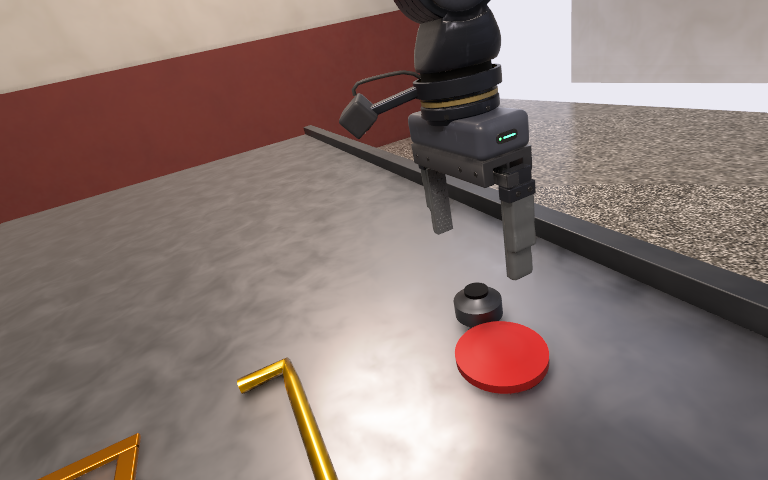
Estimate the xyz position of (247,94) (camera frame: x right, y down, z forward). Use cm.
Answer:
(-130.5, -139.1, 386.5)

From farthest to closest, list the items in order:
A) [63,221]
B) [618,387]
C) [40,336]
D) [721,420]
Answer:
[63,221] → [40,336] → [618,387] → [721,420]

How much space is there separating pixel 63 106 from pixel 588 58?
5.78 meters

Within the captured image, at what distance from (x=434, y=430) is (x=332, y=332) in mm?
182

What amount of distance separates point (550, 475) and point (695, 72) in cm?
538.1

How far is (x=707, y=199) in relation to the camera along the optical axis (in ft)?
6.96

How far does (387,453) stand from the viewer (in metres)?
0.32

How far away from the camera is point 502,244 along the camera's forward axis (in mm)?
574

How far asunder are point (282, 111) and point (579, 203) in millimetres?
2937

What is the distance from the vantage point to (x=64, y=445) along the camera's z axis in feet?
1.32

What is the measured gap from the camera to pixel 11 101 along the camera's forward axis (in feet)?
10.45

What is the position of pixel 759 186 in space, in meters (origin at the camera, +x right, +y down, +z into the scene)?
(1.980, -0.282, 2.131)

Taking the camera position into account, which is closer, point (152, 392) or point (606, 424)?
point (606, 424)

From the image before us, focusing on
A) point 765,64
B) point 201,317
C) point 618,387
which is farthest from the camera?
point 765,64

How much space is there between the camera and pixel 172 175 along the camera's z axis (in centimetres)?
149.4

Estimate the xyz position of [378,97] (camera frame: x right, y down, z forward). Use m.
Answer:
(-0.060, -1.555, 4.409)

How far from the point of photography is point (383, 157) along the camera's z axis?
3.285 feet

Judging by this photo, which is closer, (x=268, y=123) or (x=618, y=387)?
(x=618, y=387)

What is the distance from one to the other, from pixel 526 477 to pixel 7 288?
101.5 cm

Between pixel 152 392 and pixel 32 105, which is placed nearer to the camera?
pixel 152 392

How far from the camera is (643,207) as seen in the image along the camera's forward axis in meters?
2.19

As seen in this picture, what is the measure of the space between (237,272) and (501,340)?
0.45 meters

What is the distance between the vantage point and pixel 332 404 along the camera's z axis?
0.38 meters
